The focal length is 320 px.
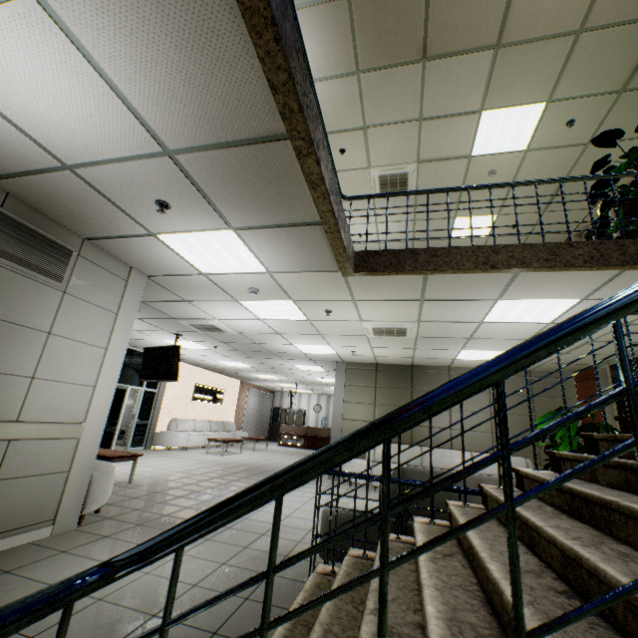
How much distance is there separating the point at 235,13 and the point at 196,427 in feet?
47.0

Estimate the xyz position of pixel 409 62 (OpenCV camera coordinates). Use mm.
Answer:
(1383, -3935, 4891)

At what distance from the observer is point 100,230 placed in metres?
3.63

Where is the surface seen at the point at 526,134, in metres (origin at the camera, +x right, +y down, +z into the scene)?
(3.80, -3.38, 5.83)

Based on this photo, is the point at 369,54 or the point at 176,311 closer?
the point at 369,54

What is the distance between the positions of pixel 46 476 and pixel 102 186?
10.3 ft

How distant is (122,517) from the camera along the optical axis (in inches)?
168

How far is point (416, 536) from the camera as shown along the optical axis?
240 centimetres

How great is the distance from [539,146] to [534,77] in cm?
148

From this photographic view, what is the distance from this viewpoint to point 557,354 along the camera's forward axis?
119 inches

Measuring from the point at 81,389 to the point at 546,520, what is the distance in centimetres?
463

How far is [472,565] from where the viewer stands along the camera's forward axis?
6.36ft

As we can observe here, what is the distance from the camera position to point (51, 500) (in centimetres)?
354

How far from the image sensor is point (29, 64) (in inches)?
74.0

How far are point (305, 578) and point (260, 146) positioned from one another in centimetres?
387

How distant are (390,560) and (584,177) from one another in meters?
4.72

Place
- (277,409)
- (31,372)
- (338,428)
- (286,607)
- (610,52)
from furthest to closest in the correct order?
(277,409)
(338,428)
(610,52)
(31,372)
(286,607)

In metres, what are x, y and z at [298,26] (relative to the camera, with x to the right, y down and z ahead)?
(-0.16, -2.34, 2.56)

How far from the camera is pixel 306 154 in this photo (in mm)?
2211

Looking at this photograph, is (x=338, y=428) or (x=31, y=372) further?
(x=338, y=428)

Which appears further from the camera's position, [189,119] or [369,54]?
[369,54]

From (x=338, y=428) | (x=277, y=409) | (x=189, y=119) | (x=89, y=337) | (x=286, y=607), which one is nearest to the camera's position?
(x=189, y=119)

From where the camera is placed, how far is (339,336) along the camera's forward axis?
23.0 ft
